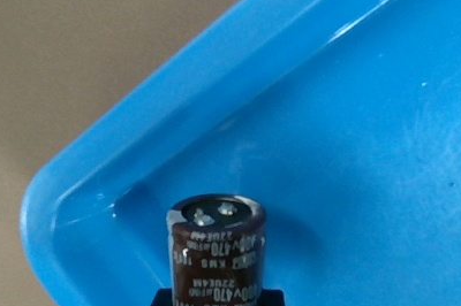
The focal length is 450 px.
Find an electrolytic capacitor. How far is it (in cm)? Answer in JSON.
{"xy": [217, 297], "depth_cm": 13.0}
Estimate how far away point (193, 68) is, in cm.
13.0
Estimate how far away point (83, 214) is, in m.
0.170
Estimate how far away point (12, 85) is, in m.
0.187
